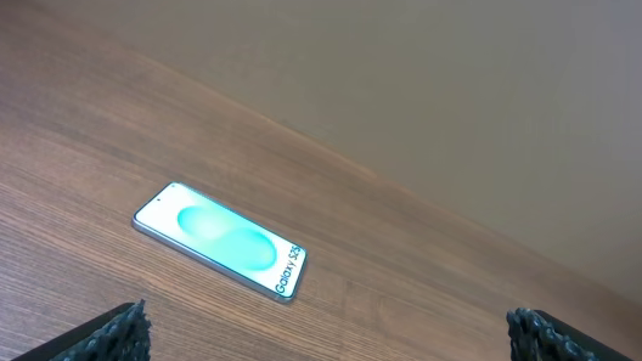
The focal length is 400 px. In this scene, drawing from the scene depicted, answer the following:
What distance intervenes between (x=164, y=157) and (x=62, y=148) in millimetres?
89

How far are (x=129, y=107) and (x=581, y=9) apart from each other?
1.912ft

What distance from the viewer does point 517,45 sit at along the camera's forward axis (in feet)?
1.748

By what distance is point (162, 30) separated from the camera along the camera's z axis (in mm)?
573

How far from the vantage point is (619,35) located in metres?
0.515

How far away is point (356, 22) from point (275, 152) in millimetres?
210

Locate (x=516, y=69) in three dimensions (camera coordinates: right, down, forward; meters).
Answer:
(0.278, -0.158, 0.549)

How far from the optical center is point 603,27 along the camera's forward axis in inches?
20.16

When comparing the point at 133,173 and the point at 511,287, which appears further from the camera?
the point at 511,287

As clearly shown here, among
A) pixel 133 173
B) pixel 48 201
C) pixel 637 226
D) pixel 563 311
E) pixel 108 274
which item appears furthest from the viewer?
pixel 637 226

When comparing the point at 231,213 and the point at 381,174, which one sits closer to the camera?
the point at 231,213

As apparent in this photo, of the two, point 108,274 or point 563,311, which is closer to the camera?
point 108,274

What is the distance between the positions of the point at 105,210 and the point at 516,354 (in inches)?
12.52

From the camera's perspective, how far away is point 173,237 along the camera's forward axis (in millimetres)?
326

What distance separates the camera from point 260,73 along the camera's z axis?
0.588 meters

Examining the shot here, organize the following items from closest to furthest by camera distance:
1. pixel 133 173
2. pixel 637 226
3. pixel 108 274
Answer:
pixel 108 274 → pixel 133 173 → pixel 637 226

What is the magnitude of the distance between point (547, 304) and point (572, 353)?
57.0 centimetres

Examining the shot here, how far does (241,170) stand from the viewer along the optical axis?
0.461 meters

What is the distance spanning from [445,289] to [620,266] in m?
0.467

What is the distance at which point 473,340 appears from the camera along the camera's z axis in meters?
0.404

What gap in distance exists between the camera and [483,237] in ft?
2.075

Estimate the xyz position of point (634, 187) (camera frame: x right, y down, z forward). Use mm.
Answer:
(512, 12, 615)

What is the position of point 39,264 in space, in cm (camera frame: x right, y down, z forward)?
(-18.3, 5.5, 26.2)
